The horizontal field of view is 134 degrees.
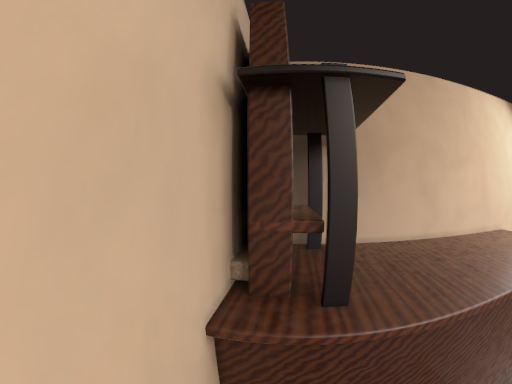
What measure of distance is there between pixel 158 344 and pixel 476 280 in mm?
986

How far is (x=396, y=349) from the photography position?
41.6 centimetres

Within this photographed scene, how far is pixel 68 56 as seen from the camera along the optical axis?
0.120m

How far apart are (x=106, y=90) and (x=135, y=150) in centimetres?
8.7

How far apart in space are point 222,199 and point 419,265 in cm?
87.4

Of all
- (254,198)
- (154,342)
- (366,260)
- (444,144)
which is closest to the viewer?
(154,342)

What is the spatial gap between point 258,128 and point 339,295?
1.733 feet

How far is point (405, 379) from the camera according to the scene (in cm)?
40.4

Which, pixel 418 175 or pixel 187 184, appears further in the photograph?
pixel 418 175

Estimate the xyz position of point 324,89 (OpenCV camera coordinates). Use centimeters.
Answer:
(18.7, -28.0, 53.1)

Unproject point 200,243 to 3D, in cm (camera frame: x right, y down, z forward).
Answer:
(-12.1, 11.2, 45.6)

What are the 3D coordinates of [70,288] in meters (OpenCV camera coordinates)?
(-0.171, 0.089, 0.136)

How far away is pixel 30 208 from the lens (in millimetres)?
104

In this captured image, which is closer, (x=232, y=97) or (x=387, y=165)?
(x=232, y=97)

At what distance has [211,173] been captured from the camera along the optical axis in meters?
0.527

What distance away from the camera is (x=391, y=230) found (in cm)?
119.2

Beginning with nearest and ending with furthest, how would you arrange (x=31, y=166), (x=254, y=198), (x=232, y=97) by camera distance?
1. (x=31, y=166)
2. (x=254, y=198)
3. (x=232, y=97)

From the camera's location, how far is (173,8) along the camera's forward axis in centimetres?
27.4

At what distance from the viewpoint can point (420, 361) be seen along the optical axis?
39.8 centimetres

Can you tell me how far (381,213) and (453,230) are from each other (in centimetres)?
66.9

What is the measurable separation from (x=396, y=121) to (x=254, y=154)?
3.738 feet

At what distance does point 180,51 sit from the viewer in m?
0.329

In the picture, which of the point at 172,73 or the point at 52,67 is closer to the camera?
the point at 52,67
